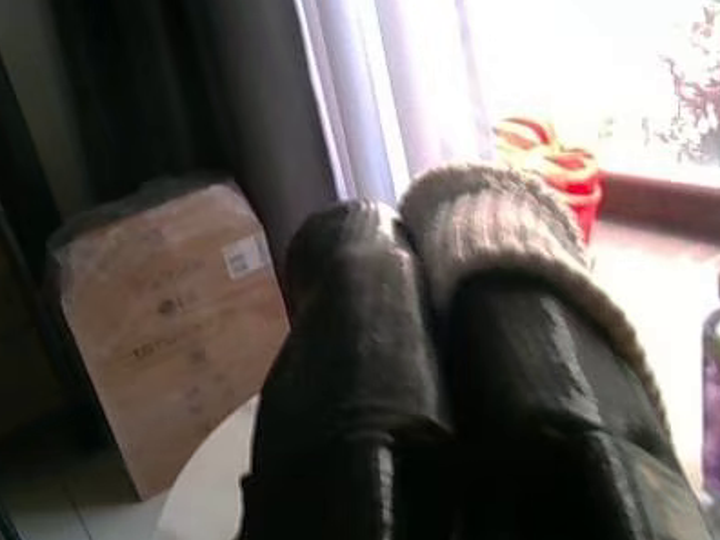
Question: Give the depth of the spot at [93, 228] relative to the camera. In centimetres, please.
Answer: 115.4cm.

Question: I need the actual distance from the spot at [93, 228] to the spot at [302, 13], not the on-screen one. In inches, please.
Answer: I'd say 19.2in.

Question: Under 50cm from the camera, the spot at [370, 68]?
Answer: No

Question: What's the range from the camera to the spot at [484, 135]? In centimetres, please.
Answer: The spot at [484, 135] sits about 114.5cm away.

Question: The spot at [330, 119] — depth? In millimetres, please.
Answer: The camera is 1262mm from the spot at [330, 119].

